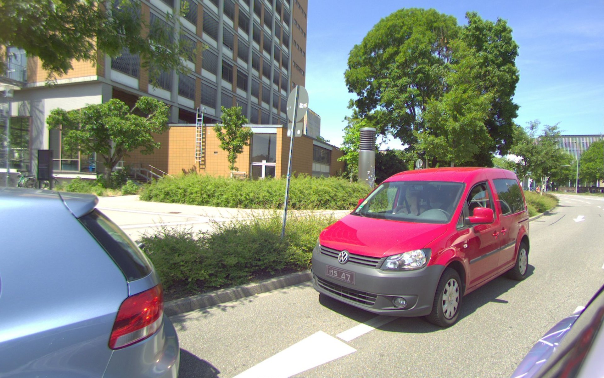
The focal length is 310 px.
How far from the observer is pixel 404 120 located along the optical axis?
32041 mm

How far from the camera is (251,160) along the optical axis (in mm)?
23513

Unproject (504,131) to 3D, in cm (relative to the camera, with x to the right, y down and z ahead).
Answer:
(2008, -502, 3035)

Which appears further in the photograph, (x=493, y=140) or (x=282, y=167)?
(x=493, y=140)

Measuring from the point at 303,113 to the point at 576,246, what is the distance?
26.7 feet

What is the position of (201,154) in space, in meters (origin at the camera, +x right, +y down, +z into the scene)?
(-7.34, -2.26, 23.67)

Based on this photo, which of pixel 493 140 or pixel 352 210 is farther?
pixel 493 140

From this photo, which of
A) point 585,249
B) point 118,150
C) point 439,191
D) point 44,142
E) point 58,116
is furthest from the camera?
point 44,142

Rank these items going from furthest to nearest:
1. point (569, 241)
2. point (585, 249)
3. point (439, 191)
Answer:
point (569, 241) → point (585, 249) → point (439, 191)

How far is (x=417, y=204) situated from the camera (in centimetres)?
521

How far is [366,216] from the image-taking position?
13.9 ft

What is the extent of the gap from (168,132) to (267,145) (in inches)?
313

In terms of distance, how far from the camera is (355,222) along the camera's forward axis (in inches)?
161

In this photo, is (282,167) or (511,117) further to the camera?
(511,117)

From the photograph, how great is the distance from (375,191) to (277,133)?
18.0m

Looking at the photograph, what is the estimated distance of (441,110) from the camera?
10.5 m

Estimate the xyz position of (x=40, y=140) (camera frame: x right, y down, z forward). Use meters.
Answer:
(-19.85, -3.31, 24.11)

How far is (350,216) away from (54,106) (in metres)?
27.8

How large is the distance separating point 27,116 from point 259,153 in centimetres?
1851

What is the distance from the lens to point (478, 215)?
3.77m

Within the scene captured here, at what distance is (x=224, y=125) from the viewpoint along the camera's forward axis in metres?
16.8

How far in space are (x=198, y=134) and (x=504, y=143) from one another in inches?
1165

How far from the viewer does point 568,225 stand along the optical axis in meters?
12.8
